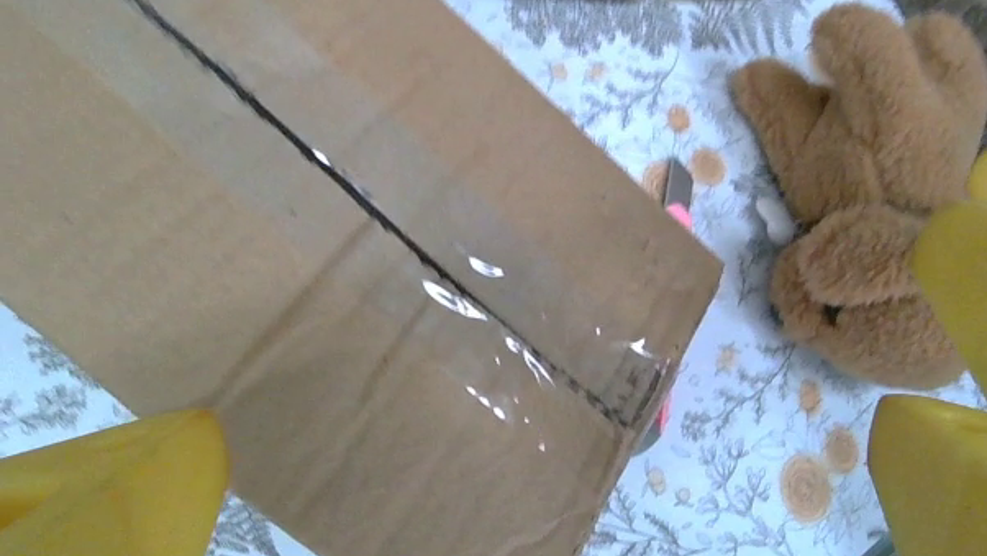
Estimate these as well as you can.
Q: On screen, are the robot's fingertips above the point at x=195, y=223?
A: no
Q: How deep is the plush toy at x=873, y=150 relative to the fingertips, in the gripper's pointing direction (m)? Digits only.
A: 0.287
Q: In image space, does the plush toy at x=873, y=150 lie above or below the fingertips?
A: above
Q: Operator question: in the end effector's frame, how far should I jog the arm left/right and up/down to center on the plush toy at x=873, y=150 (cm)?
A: right by 20.3, then down by 6.7
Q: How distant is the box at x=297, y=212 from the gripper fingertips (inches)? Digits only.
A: 3.8
